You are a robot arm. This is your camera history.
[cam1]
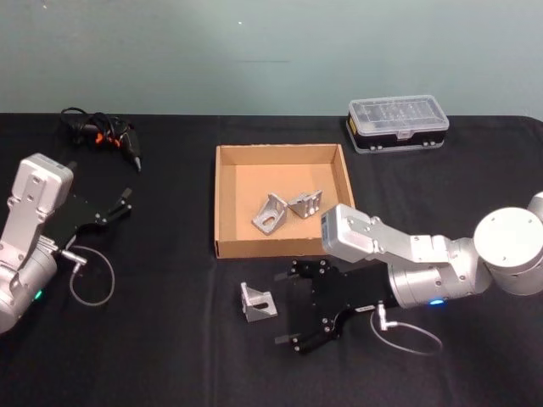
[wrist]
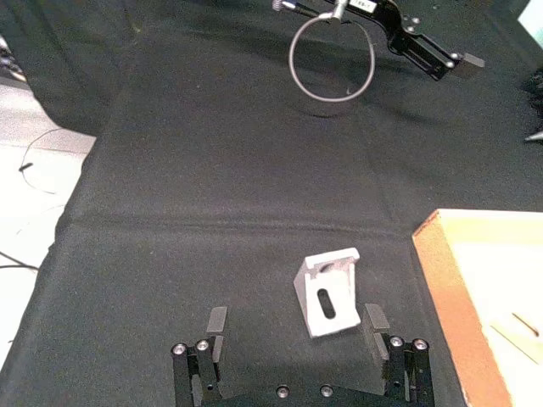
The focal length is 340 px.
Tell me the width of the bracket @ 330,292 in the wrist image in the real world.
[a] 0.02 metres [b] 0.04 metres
[b] 0.04 metres
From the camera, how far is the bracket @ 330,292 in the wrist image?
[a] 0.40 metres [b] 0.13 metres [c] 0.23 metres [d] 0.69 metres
[c] 0.23 metres
